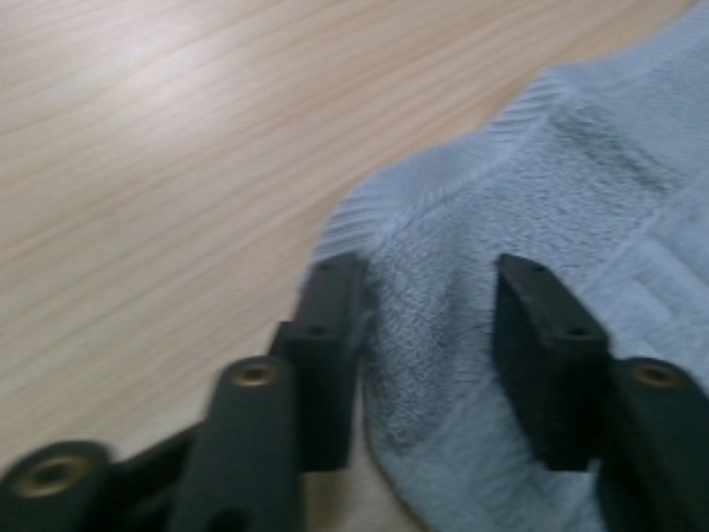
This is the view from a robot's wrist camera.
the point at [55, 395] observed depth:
0.107m
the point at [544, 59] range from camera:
0.174m
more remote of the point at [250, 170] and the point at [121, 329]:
the point at [250, 170]
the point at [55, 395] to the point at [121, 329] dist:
0.018m
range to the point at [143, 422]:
0.105m
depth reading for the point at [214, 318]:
0.118m
